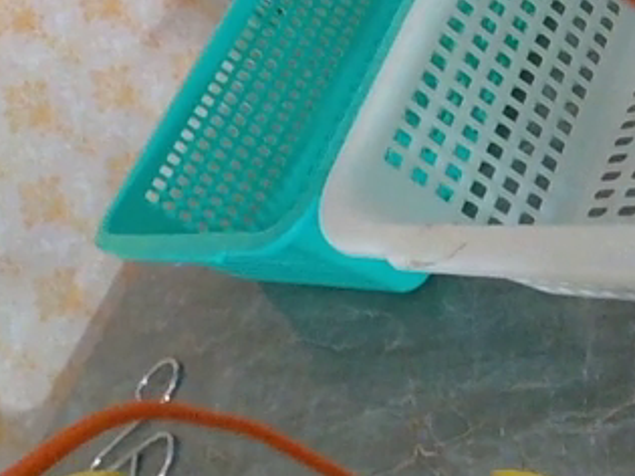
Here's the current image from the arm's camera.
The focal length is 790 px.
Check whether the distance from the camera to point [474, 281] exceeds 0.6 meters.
no
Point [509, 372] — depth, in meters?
0.346 meters
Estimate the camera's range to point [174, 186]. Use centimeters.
55.8 centimeters
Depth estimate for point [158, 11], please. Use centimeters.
84.9 centimeters
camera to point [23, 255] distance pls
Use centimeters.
76.4 centimeters
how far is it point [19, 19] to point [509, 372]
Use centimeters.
62.7 centimeters
